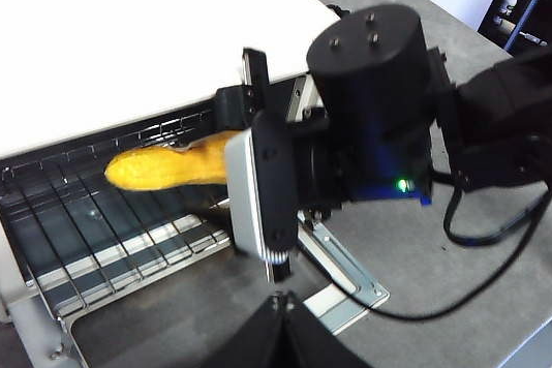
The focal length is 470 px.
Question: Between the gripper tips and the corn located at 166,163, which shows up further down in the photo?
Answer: The gripper tips

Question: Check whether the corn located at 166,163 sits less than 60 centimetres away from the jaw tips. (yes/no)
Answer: Yes

